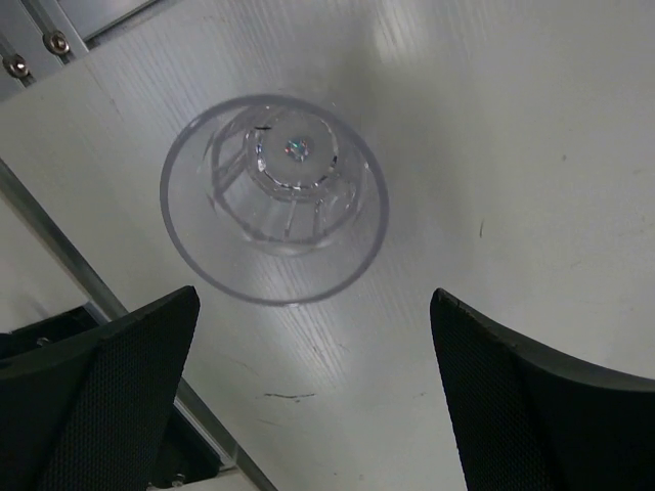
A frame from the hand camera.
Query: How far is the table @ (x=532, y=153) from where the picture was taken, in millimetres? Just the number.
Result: 219
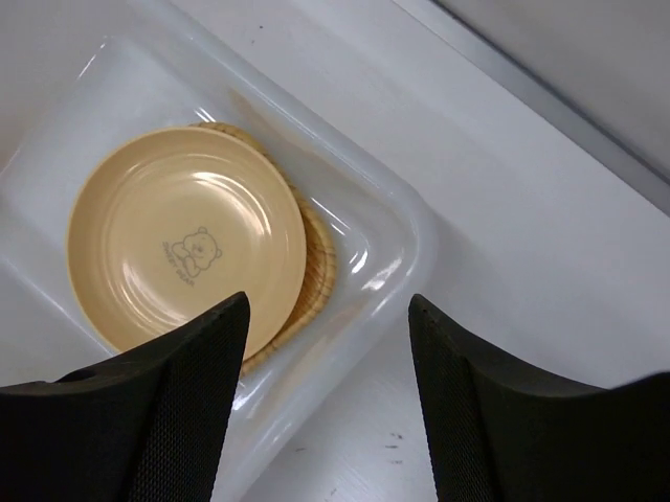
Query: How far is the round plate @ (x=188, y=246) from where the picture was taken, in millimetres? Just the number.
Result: 339
